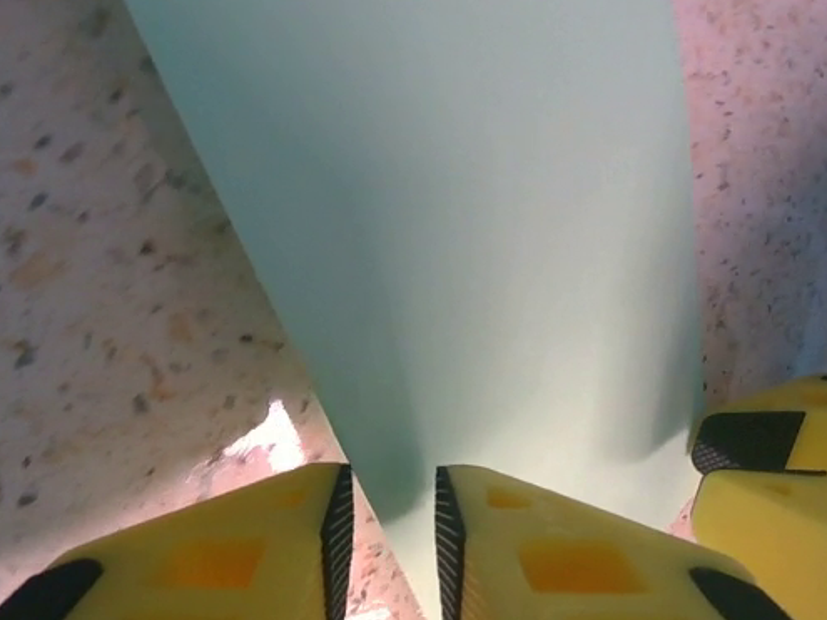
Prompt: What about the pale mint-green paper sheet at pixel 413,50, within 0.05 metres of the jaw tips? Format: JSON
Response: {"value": false}

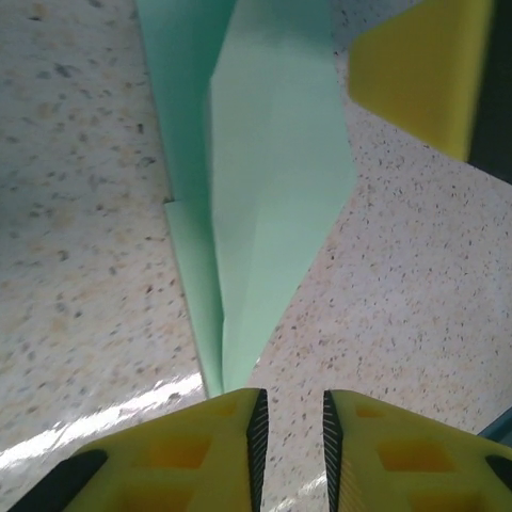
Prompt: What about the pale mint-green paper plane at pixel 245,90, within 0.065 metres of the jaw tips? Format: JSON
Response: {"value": false}

